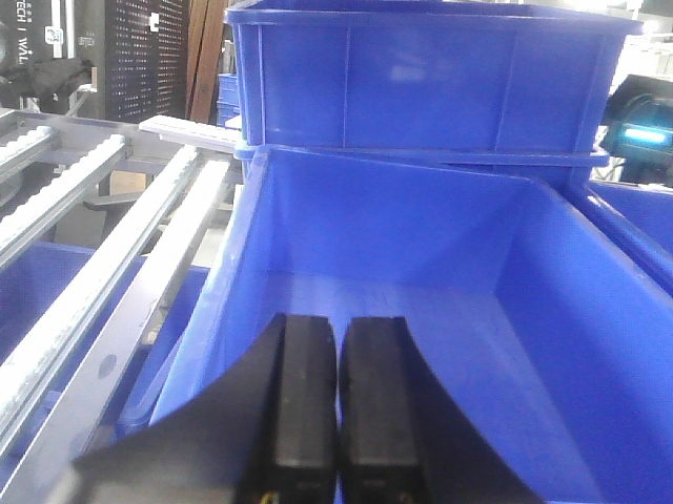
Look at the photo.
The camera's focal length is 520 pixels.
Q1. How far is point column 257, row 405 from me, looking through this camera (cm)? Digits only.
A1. 8.1

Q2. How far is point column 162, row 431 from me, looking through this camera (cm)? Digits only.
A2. 7.2

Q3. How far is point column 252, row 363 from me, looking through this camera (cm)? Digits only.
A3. 9.7

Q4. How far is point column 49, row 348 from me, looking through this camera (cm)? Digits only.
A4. 51.3

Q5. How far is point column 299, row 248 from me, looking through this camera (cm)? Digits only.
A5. 64.3

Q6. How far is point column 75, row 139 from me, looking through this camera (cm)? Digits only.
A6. 104.9

